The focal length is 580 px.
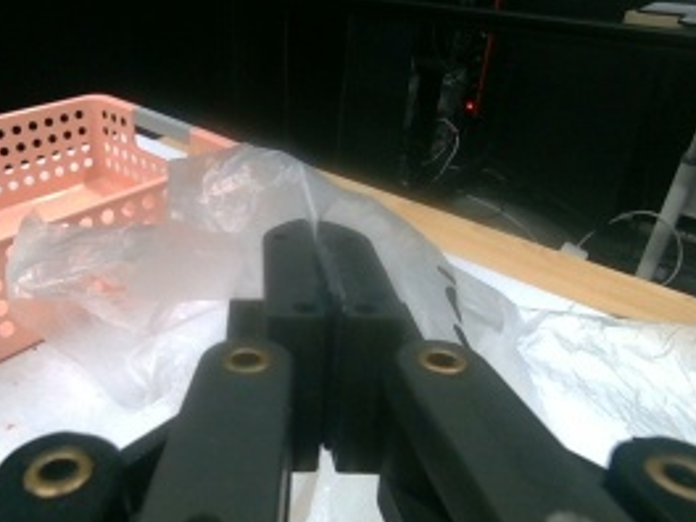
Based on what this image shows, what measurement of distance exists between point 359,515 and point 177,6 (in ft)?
4.612

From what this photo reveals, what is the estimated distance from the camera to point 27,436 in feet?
0.899

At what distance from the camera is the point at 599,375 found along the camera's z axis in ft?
1.136

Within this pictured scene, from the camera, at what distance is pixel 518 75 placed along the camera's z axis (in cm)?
192.4

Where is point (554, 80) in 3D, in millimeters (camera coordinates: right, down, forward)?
(610, -543, 1812)

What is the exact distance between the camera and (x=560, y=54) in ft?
5.856

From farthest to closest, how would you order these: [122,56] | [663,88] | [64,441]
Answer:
[663,88] → [122,56] → [64,441]

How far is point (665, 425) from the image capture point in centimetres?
31.9

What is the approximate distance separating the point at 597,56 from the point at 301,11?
0.842 meters

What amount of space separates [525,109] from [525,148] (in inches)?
4.94

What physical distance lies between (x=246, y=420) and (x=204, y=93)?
1.582 metres

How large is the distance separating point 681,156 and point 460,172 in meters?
0.668

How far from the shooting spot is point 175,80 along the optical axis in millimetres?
1435

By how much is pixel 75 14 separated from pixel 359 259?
128.1 cm

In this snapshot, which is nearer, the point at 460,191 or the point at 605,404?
the point at 605,404

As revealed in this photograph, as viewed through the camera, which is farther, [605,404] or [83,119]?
[83,119]

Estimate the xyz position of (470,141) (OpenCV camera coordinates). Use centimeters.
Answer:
(41.7, -42.0, 207.7)

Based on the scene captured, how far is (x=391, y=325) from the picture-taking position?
81 mm

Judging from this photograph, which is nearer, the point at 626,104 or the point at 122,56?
the point at 122,56

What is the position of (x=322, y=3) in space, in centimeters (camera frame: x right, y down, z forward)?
(-5.9, -57.3, 127.1)

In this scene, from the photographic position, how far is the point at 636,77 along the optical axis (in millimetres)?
1609

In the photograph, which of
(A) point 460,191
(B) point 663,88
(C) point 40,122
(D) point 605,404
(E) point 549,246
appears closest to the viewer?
(D) point 605,404

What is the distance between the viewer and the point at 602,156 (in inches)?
68.46
